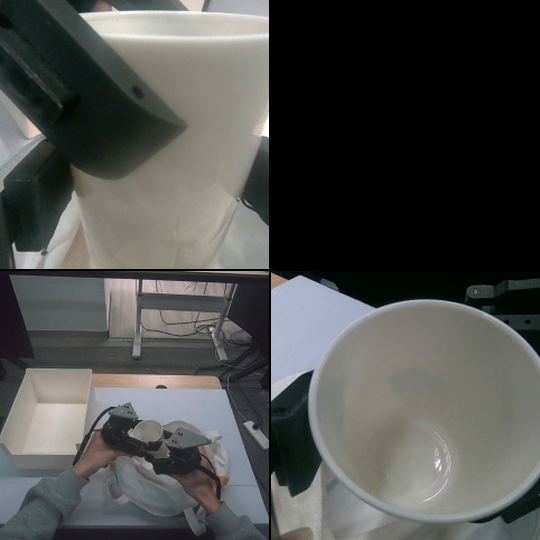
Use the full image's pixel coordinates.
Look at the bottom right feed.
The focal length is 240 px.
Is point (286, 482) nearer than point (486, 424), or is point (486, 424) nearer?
point (286, 482)

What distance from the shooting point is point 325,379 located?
3.28 inches

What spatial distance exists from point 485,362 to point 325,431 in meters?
0.068

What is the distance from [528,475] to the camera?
7.1cm

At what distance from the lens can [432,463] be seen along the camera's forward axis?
5.19 inches

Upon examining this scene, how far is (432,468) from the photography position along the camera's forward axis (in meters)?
0.130

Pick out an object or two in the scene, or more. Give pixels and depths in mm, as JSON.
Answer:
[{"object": "cup", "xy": [435, 408], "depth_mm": 134}]

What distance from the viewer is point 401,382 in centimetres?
12.1

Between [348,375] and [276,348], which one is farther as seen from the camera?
[276,348]

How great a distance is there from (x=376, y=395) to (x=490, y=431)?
5.5 cm

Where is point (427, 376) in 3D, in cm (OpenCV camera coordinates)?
(1.1, -1.4, 12.1)

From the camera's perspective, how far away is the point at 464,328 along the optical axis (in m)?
0.097

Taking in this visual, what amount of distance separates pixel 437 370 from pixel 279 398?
2.70 inches

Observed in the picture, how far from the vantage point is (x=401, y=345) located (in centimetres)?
10.5

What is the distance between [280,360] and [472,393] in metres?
0.302

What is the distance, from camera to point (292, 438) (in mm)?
75

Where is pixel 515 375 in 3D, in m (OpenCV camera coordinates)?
(0.042, -0.011, 0.091)

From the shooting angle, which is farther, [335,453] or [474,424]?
[474,424]
